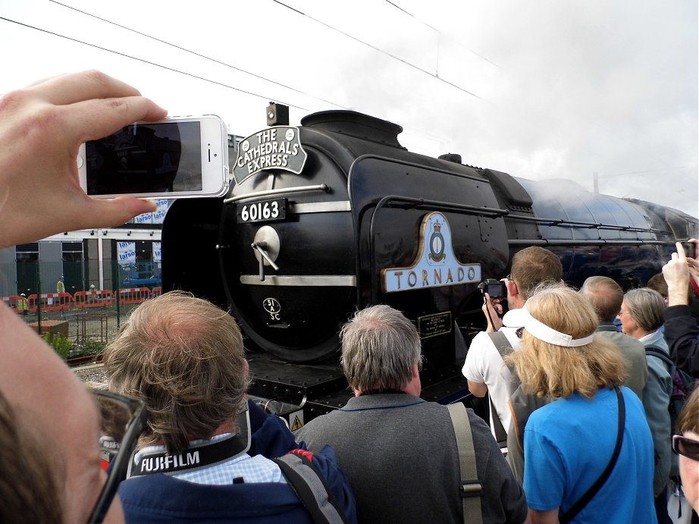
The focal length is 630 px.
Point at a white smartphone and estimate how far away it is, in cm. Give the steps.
Pixel: (159, 160)
Edge pixels: (79, 169), (227, 152)
Size in pixels = sqrt((227 - 79)^2 + (169 - 152)^2) = 149 px
Real size ≈ 12.2 cm
Depth = focal length * real size / size in pixels = 630 * 12.2 / 149 = 51.6 cm
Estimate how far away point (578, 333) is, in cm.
66.2
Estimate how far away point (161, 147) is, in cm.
51.3
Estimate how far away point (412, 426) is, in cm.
58.4
